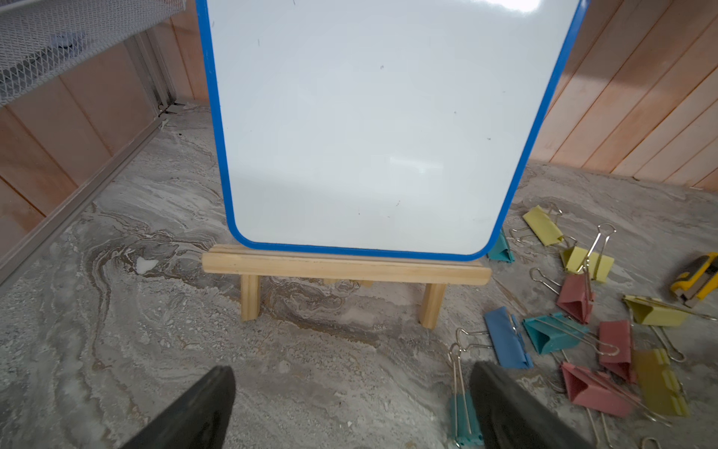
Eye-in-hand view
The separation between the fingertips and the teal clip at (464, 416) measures 16.3 cm.
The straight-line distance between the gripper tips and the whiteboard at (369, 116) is 13.3 cm.
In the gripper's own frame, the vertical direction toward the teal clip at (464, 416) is down.
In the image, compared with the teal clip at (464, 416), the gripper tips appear higher.
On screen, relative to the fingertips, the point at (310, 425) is lower.
